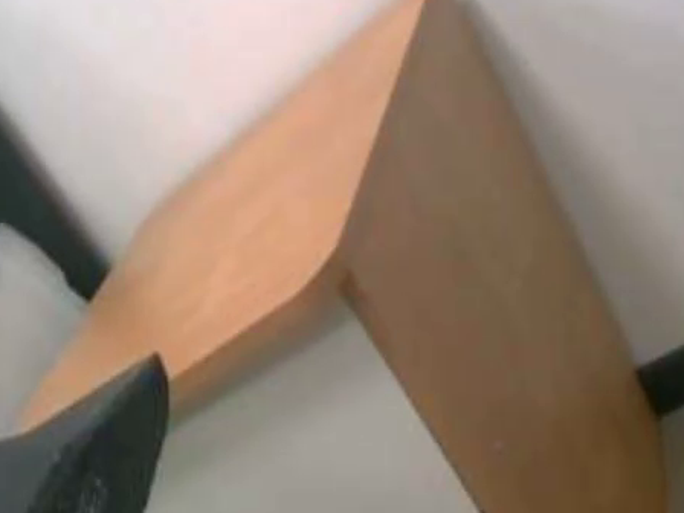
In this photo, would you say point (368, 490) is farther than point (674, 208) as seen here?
No

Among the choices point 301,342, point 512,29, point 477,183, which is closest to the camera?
point 301,342

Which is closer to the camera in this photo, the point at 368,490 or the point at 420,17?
the point at 368,490

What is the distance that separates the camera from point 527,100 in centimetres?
67.8

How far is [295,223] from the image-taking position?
0.47 metres

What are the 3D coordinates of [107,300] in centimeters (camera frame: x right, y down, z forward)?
(-21.9, 3.3, 72.0)

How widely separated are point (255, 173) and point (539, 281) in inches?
9.56

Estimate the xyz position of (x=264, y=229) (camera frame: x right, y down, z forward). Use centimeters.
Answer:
(-5.0, -1.2, 49.9)

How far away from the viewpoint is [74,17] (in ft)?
2.49

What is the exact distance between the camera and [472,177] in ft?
1.84

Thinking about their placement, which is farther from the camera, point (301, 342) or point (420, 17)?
point (420, 17)

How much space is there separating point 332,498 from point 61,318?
44.5cm

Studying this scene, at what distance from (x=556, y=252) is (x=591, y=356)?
79 mm

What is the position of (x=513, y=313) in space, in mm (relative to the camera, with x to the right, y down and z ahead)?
(129, 33, 548)

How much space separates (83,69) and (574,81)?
0.48m

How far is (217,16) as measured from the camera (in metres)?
0.72

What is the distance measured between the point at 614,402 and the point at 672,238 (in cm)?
13.5

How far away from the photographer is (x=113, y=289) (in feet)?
2.40

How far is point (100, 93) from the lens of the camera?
0.79 meters

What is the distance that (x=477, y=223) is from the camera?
0.55 metres

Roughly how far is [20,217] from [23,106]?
92mm

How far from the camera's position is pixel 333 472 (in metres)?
0.47

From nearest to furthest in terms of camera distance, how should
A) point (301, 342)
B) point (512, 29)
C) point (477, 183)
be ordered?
1. point (301, 342)
2. point (477, 183)
3. point (512, 29)
